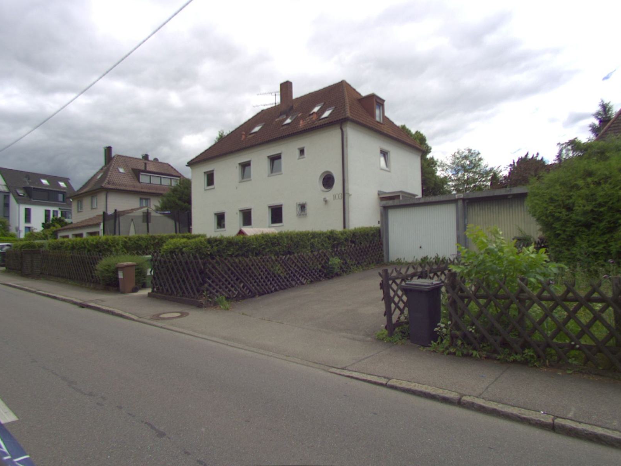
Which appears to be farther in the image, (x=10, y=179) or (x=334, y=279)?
(x=10, y=179)

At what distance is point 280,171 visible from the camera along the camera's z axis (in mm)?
24388

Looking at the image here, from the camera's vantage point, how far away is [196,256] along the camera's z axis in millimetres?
9750

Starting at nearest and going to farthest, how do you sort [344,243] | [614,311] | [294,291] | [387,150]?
[614,311] → [294,291] → [344,243] → [387,150]

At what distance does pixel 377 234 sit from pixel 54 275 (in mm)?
13454

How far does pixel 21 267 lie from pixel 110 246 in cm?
1008

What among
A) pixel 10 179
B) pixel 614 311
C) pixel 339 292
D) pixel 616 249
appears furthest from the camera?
pixel 10 179

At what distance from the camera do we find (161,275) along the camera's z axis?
10.6 metres

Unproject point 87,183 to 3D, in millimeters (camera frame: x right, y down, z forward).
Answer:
(-24503, -5311, 41600)

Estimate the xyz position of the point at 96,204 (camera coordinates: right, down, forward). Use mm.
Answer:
(-21114, -2773, 37365)

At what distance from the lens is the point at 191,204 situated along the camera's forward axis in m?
26.9

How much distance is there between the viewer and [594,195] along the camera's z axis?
7.84 m

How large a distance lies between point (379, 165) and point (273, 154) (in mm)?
5898

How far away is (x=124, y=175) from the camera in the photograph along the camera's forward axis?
3984cm

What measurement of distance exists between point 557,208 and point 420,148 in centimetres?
1763

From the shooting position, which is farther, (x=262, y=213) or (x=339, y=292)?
(x=262, y=213)

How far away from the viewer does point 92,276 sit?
521 inches

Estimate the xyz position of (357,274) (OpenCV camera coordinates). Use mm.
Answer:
(1543, 1345, 12893)

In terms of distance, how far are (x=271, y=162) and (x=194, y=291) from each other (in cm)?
1375

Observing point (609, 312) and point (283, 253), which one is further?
point (283, 253)

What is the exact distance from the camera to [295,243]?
1161 cm

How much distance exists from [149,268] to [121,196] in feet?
94.9

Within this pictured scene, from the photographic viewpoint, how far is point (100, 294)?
38.2 feet
